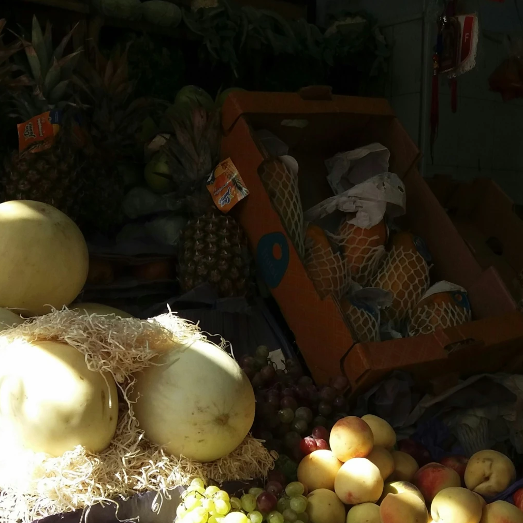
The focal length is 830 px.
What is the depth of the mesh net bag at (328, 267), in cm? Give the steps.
Edges: (307, 225), (340, 300)
True size ≈ 30.5 cm
Size in the image = √((340 - 307)² + (300 - 225)²) = 82 px
Distance from the camera = focal length × true size / size in the image = 830 × 30.5 / 82 = 308.7 cm
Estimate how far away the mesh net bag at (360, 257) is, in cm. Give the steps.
Edges: (362, 228), (362, 286)
True size ≈ 22.5 cm
Size in the image = 286 - 228 = 58 px
Distance from the camera = focal length × true size / size in the image = 830 × 22.5 / 58 = 322.0 cm
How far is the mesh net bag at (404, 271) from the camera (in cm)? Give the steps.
Edges: (420, 243), (385, 318)
True size ≈ 32.0 cm
Size in the image = √((420 - 385)² + (318 - 243)²) = 83 px
Distance from the camera = focal length × true size / size in the image = 830 × 32.0 / 83 = 320.0 cm
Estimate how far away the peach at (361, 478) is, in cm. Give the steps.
Edges: (334, 481), (383, 481)
True size ≈ 13.7 cm
Size in the image = 383 - 334 = 49 px
Distance from the camera = focal length × true size / size in the image = 830 × 13.7 / 49 = 232.1 cm
